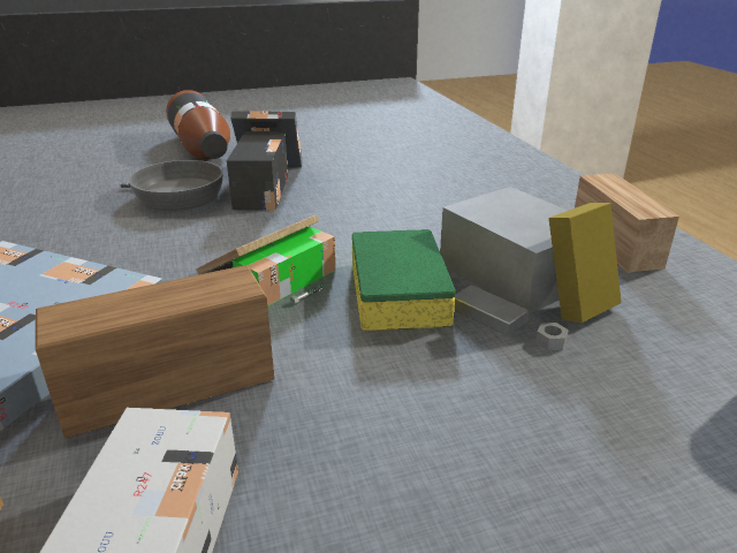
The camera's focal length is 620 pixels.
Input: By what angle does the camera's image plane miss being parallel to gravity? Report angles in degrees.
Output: 30
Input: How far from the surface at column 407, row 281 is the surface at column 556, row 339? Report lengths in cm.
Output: 11.2
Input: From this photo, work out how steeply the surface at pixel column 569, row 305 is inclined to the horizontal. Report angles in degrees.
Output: 90
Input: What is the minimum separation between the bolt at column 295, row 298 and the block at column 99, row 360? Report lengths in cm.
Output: 5.6
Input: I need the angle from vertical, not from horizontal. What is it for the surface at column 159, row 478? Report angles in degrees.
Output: 90
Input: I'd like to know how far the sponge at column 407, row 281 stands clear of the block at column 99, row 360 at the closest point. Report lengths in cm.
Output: 7.5
